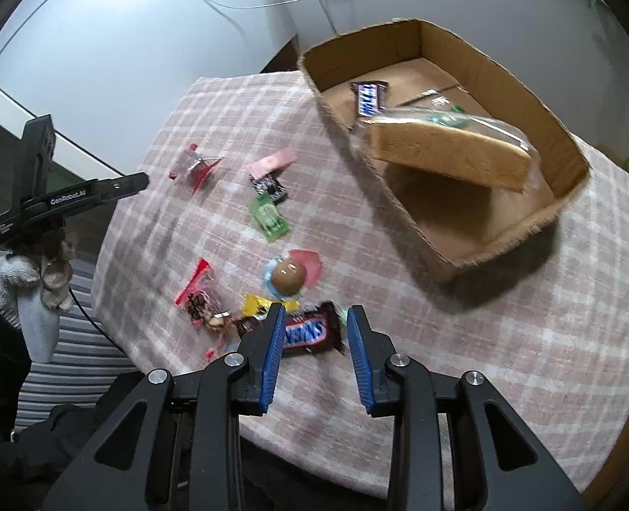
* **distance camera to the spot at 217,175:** 27.3 centimeters
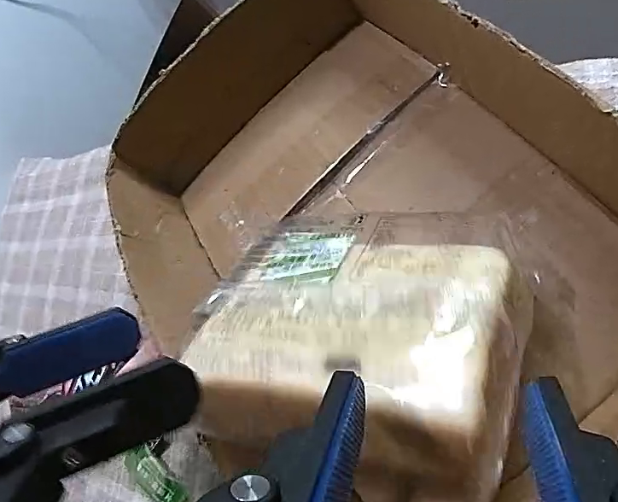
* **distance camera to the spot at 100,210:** 37.2 centimeters
